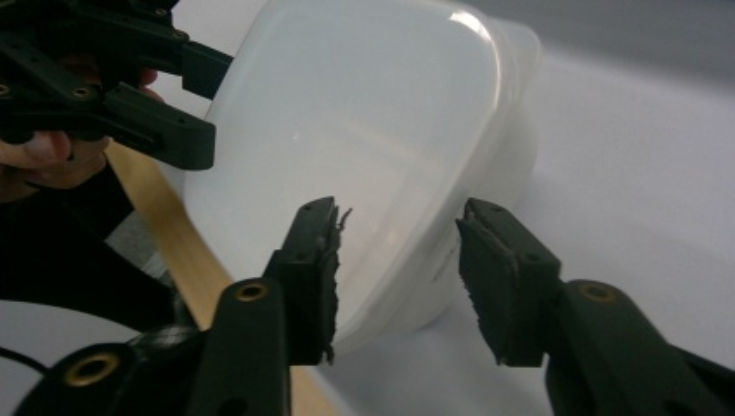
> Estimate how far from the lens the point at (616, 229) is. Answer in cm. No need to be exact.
14 cm
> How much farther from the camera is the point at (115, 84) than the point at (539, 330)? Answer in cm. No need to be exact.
13 cm
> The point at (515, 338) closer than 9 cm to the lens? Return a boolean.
True
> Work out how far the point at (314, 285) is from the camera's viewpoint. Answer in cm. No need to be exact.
7 cm
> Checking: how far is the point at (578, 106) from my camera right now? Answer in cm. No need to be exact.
17 cm
